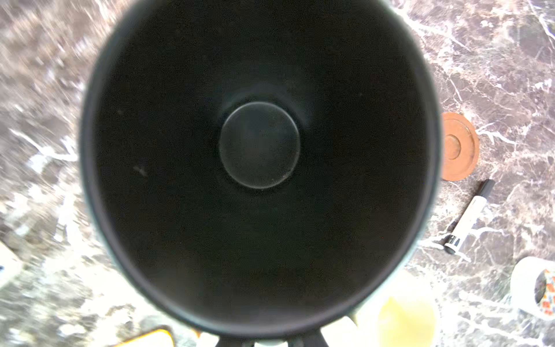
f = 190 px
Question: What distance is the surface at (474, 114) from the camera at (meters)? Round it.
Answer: roughly 0.35 m

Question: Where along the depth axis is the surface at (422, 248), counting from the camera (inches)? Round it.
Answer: roughly 13 in

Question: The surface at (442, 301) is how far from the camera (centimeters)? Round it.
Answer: roughly 32 cm

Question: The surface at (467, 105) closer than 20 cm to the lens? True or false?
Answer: false

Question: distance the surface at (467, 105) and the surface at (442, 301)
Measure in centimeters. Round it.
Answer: roughly 32 cm

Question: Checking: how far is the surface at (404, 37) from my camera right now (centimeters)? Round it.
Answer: roughly 4 cm

